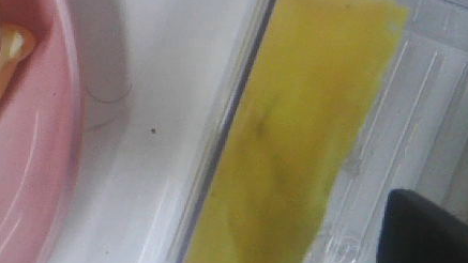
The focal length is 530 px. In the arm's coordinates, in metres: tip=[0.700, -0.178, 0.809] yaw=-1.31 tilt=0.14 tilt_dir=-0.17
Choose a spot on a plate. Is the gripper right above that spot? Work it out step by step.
Plate: at (24, 155)
Going straight down, the gripper lands at: (173, 135)
Error right in the picture ~ -0.049 m
Error up in the picture ~ -0.005 m
Picture right, in the arm's axes = (cos(yaw), sin(yaw)) = (cos(-1.31), sin(-1.31)) = (0.258, -0.966)
Picture up, in the arm's axes = (-sin(yaw), cos(yaw)) = (0.966, 0.258)
Move = error right * picture right + error up * picture up = -0.049 * (0.258, -0.966) + (-0.005) * (0.966, 0.258) = (-0.017, 0.046) m
Target = tip + move = (0.700, -0.178) + (-0.017, 0.046) = (0.683, -0.132) m
Distance to move = sqrt((-0.017)**2 + 0.046**2) = 0.049 m
Lined up (within 0.02 m)? 0.049 >= 0.02, so no
